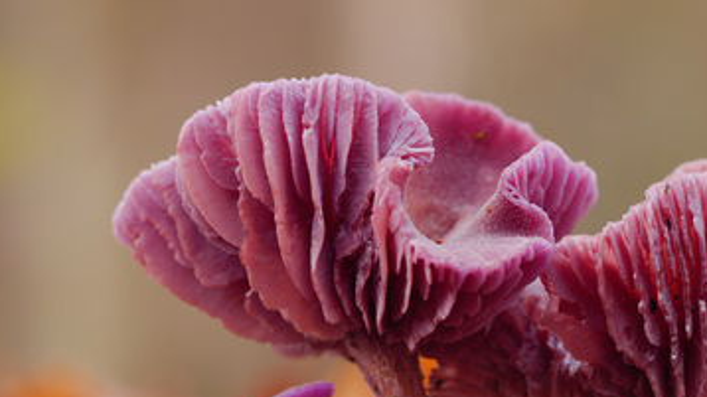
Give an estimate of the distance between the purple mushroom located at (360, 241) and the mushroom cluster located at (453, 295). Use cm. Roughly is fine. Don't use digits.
One centimetre
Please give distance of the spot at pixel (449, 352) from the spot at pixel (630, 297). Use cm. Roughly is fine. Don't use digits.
Two centimetres
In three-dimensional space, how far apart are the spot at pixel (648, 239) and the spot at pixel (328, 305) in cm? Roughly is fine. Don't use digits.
Three centimetres
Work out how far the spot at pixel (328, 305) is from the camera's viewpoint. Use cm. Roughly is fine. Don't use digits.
Fourteen centimetres
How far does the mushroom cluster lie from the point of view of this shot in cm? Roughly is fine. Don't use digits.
Fourteen centimetres
